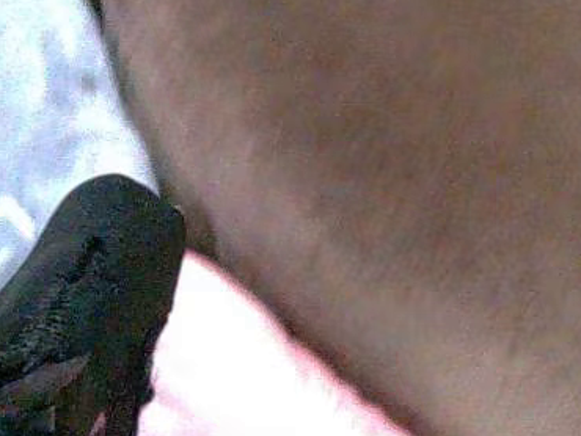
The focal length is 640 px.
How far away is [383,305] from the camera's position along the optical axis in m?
0.289

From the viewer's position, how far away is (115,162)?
1.137 ft

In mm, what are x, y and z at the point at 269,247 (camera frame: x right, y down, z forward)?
(-10, 13, 306)

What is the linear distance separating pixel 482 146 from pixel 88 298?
279 mm

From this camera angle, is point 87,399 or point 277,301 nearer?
point 87,399

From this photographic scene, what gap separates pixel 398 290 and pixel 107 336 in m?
0.229

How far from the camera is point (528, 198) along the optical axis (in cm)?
31.0

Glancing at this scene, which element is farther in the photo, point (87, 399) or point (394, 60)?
point (394, 60)

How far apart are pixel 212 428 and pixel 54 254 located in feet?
0.811

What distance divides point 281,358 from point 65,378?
0.252 m

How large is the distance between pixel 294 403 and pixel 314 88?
0.511 ft

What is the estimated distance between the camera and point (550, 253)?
0.299 meters

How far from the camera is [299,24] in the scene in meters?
0.349

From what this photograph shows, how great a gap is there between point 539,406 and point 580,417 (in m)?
0.019

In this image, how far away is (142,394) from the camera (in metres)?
0.084

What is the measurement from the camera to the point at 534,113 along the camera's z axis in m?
0.333

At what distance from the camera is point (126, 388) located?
0.256 ft

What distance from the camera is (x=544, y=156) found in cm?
32.1

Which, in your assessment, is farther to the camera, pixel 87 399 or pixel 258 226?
pixel 258 226

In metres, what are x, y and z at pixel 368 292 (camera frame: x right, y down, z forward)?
(0.036, 0.034, 0.290)

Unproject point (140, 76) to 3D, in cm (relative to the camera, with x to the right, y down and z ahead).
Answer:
(-8.4, -8.0, 36.0)
